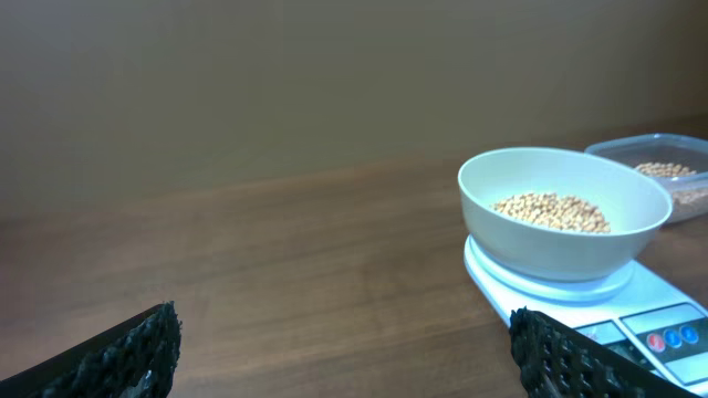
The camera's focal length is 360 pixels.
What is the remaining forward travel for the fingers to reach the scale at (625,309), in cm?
14.9 centimeters
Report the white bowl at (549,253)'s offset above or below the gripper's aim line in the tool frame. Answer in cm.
Down by 8.3 centimeters
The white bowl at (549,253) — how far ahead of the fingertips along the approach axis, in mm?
154 millimeters
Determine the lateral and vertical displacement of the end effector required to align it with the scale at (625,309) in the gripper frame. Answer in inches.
Right by 8.7 inches, then down by 5.3 inches
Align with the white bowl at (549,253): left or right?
Right
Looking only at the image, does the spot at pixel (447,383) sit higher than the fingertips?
No
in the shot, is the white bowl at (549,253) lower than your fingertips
No
